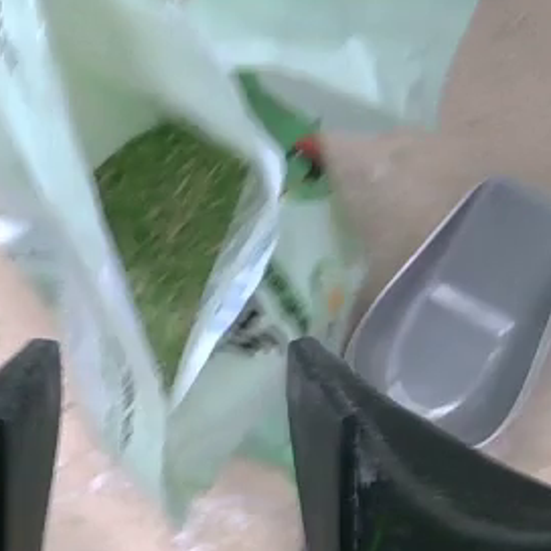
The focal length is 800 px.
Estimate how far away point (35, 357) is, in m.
0.13
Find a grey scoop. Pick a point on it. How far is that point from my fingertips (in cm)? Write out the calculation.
Where the fingertips would meet: pixel (173, 350), depth: about 15.0 cm
Grey scoop: pixel (470, 306), depth: about 41.0 cm
Forward = object depth - fingertip depth = 41.0 - 15.0 = 26.0 cm
Right of the fingertips: about 15.2 cm
Down from the fingertips: about 0.5 cm
Straight-line distance = sqrt(forward^2 + right^2 + down^2) = sqrt(26.0^2 + 15.2^2 + 0.5^2) = 30.1 cm
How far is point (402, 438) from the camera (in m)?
0.09
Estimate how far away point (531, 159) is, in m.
0.41
